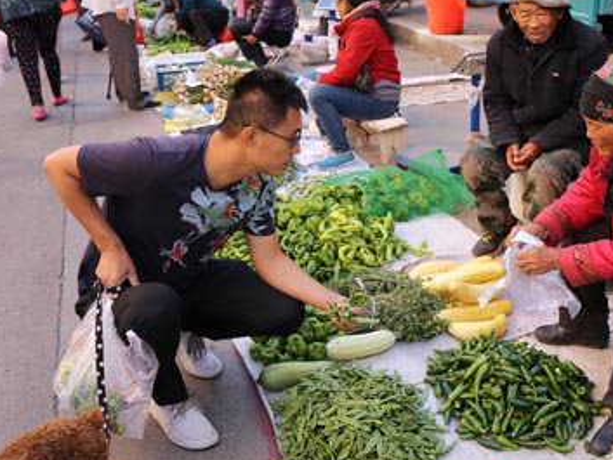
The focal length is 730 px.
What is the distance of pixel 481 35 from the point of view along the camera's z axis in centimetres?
1072

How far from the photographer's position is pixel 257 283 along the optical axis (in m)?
3.24

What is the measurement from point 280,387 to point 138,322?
2.81 feet

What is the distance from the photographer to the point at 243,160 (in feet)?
8.98

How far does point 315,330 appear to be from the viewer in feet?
11.8

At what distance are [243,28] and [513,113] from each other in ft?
20.1

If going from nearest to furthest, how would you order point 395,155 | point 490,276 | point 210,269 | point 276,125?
point 276,125 → point 210,269 → point 490,276 → point 395,155

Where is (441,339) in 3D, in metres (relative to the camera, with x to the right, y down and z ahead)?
(0.69, 0.56, 3.64)

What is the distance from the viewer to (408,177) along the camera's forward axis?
5.27 m

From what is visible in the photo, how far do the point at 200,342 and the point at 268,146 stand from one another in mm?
1260

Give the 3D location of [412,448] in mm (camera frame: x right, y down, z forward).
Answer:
(412, 852, 2793)

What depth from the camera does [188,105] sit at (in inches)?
332

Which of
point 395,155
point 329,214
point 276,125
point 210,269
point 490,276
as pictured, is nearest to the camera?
point 276,125

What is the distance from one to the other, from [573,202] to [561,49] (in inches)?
43.3

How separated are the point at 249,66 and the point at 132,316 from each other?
19.4ft

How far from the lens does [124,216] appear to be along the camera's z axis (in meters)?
2.90

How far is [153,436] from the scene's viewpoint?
3.18 meters

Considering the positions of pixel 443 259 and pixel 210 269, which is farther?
pixel 443 259

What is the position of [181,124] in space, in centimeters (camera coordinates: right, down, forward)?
(-129, -110, 777)

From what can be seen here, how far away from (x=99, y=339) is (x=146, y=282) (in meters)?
0.41

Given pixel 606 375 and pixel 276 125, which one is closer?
pixel 276 125

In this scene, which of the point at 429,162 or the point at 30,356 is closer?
the point at 30,356

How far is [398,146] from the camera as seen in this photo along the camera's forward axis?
6.28m
